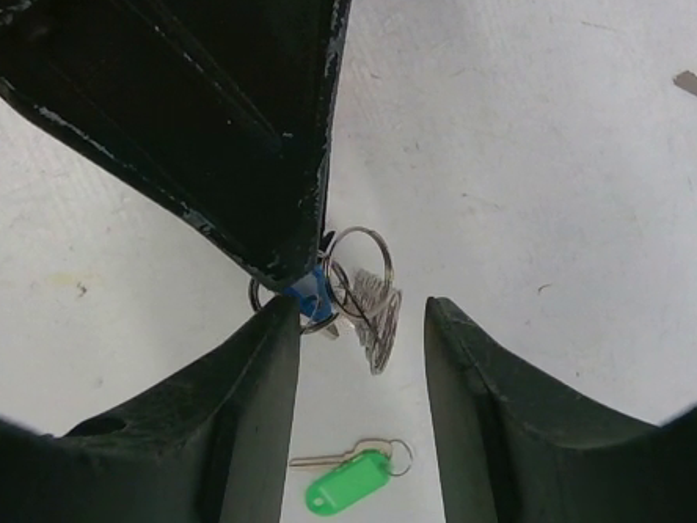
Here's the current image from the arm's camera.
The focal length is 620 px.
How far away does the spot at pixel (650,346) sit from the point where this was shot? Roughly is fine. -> 0.33 m.
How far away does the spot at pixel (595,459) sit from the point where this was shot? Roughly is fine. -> 0.04 m.
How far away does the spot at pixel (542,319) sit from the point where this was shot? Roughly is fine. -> 0.32 m.
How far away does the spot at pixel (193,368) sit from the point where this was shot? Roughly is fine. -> 0.10 m.
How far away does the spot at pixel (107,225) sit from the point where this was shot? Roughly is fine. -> 0.28 m.
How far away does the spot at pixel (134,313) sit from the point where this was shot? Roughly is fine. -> 0.29 m.
